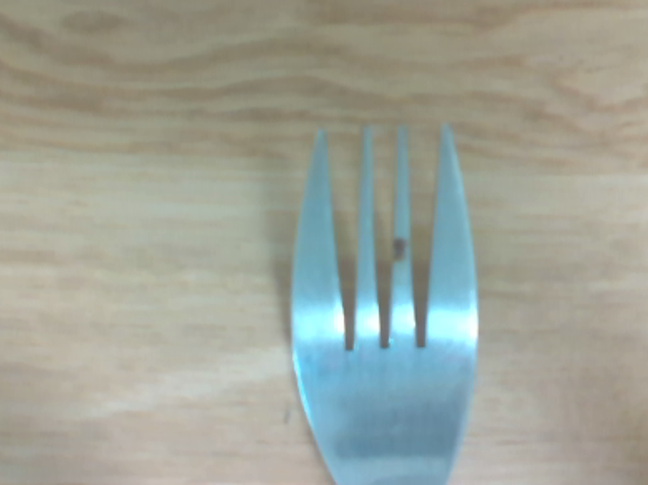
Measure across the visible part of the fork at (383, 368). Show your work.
Actual span ≈ 3.0 cm
Edges: (294, 368), (476, 368)
Apparent span = 476 − 294 = 182 px
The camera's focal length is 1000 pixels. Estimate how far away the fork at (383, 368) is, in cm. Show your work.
Depth = focal length × actual span ÷ apparent span = 1000 × 3.0 ÷ 182 = 16.5 cm
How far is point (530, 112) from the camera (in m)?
0.17
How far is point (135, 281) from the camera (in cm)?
16.9
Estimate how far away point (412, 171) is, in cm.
16.8
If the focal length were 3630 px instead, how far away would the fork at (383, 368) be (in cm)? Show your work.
Depth = focal length × actual span ÷ apparent span = 3630 × 3.0 ÷ 182 = 59.8 cm
